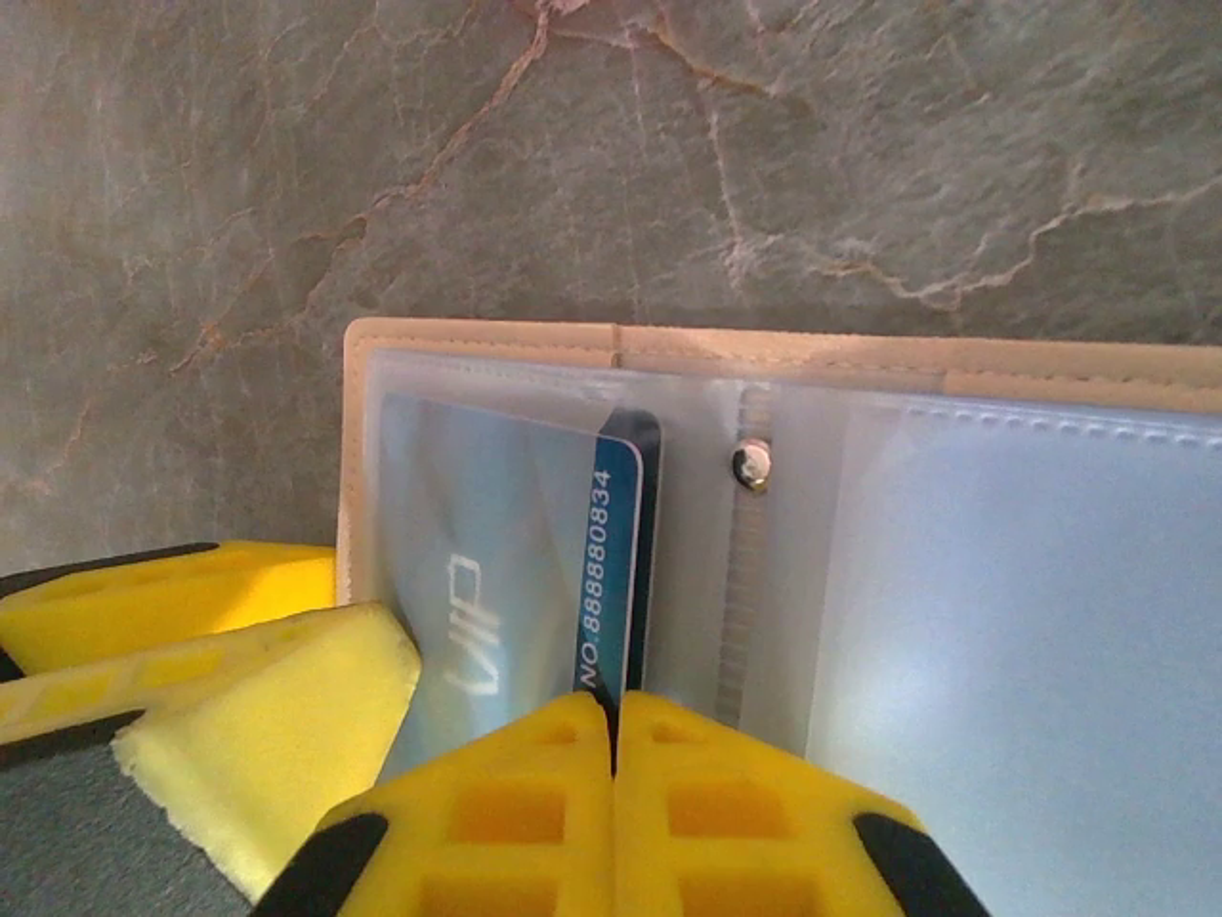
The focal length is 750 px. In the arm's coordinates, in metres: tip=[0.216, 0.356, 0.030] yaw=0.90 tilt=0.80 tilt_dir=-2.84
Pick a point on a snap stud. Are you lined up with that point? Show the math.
Snap stud: at (751, 461)
Spot straight below the gripper: (678, 705)
Gap right in the image ≈ 0.012 m
Gap up in the image ≈ 0.034 m
Image right, in the arm's axes = (cos(yaw), sin(yaw)) = (cos(0.90), sin(0.90)) = (0.622, 0.783)
Image up, in the arm's axes = (-sin(yaw), cos(yaw)) = (-0.783, 0.622)
Move = gap right × image right + gap up × image up = 0.012 × (0.622, 0.783) + 0.034 × (-0.783, 0.622) = (-0.019, 0.031) m
New position = tip + move = (0.216, 0.356) + (-0.019, 0.031) = (0.197, 0.387) m
Distance to move = √((-0.019)² + 0.031²) = 0.036 m
Lined up (within 0.02 m)? 0.036 ≥ 0.02, so no
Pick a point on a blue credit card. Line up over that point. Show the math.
Blue credit card: at (615, 554)
Spot straight below the gripper: (678, 705)
Gap right in the image ≈ 0.001 m
Gap up in the image ≈ 0.023 m
Image right, in the arm's axes = (cos(yaw), sin(yaw)) = (cos(0.90), sin(0.90)) = (0.622, 0.783)
Image up, in the arm's axes = (-sin(yaw), cos(yaw)) = (-0.783, 0.622)
Move = gap right × image right + gap up × image up = 0.001 × (0.622, 0.783) + 0.023 × (-0.783, 0.622) = (-0.017, 0.015) m
New position = tip + move = (0.216, 0.356) + (-0.017, 0.015) = (0.199, 0.371) m
Distance to move = √((-0.017)² + 0.015²) = 0.023 m
Lined up before moving (within 0.02 m)? 0.023 ≥ 0.02, so no
